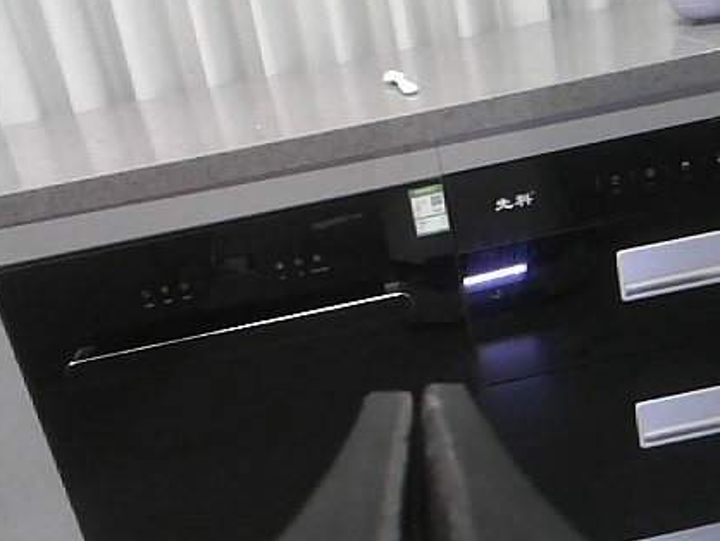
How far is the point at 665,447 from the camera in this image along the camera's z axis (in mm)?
1271

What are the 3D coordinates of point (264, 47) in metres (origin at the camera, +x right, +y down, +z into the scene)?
(-0.188, -0.440, 1.686)

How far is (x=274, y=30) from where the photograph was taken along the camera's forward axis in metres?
1.676

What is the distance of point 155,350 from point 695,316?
0.740 metres

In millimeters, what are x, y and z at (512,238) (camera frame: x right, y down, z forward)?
(205, -42, 1139)

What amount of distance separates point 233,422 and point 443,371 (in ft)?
0.970

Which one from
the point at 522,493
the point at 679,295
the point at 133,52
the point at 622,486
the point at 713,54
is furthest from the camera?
the point at 133,52

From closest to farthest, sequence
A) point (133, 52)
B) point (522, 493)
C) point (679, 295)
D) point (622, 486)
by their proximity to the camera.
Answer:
point (522, 493) → point (679, 295) → point (622, 486) → point (133, 52)

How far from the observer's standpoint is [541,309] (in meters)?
1.179

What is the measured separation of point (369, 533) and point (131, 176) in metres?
1.017

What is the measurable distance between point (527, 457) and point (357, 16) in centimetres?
91.4

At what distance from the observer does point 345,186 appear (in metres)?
1.076

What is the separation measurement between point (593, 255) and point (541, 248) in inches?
2.90

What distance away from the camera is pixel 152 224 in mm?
1076

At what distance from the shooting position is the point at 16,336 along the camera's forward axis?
112.8cm

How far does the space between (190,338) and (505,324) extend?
1.397 ft

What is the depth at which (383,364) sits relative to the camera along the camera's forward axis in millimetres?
1197

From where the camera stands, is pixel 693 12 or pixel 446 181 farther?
pixel 693 12

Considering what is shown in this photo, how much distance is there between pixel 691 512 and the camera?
1.317 metres

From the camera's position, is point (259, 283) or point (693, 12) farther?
point (693, 12)

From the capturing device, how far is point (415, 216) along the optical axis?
3.683 ft

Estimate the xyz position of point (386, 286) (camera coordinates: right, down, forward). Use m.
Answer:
(0.036, 0.023, 1.158)

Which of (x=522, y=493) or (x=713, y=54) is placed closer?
(x=522, y=493)
